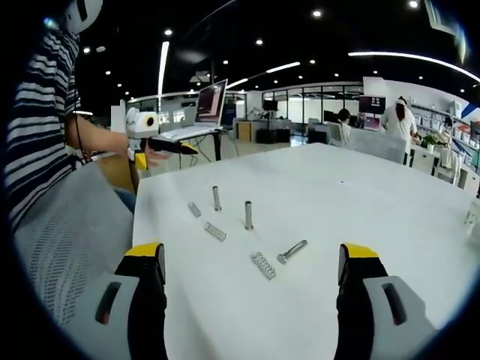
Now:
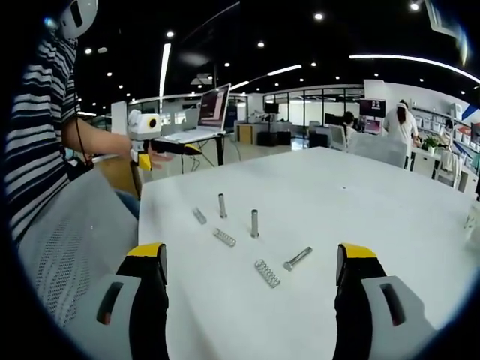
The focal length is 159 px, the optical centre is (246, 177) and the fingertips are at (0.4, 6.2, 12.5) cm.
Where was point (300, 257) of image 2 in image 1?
[295, 249]
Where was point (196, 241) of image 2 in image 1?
[191, 235]
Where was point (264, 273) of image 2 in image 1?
[260, 265]
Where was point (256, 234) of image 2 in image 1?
[250, 226]
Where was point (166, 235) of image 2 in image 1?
[162, 230]
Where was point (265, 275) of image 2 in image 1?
[262, 267]
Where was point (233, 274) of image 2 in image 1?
[227, 266]
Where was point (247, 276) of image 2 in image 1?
[243, 268]
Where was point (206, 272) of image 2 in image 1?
[200, 265]
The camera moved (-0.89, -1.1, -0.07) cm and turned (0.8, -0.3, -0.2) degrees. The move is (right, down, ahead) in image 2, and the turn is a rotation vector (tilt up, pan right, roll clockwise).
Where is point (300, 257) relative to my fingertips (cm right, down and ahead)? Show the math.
Same point in image 1: (295, 249)
Lens distortion: too large to triangulate
Depth by eye ≈ 23.1 cm
Right of the camera ≈ 9.2 cm
Down from the camera ≈ 13.4 cm
From the fingertips = (right, down, depth) - fingertips = (9.2, 13.4, 23.1) - (0.4, 6.2, 12.5) = (8.8, 7.2, 10.6) cm
Would the fingertips close on that exact spot? no
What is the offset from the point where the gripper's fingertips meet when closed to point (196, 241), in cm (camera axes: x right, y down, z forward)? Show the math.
Same point in image 1: (191, 235)
Lens distortion: small
Corrected for the turn = (191, 235) rotated by (-0.8, 0.3, 0.2) degrees = (191, 237)
Disparity in x = 191 - 196 = -5 px, too small to triangulate
Depth by eye ≈ 28.0 cm
Right of the camera ≈ -9.7 cm
Down from the camera ≈ 12.6 cm
From the fingertips = (right, down, depth) - fingertips = (-9.7, 12.6, 28.0) - (0.4, 6.2, 12.5) = (-10.1, 6.4, 15.5) cm
Would the fingertips close on that exact spot? no
